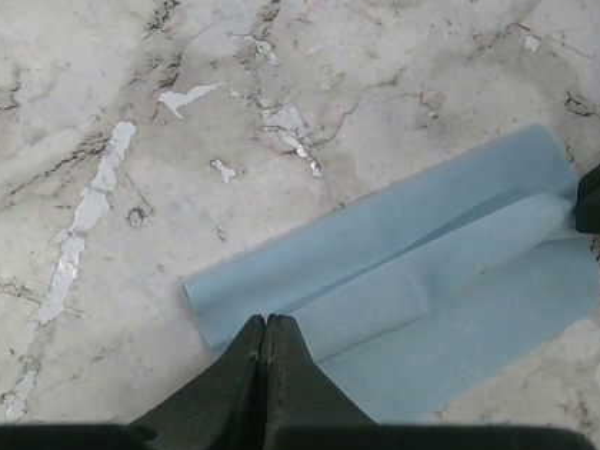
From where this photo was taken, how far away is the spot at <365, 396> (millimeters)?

173 millimeters

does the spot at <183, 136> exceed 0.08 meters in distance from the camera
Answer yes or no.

yes

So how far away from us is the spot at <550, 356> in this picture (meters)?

0.191 meters

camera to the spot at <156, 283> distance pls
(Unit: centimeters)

16.3 centimeters

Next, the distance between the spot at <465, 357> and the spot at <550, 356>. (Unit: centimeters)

3.3 centimeters

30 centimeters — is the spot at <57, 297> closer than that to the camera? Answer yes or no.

yes

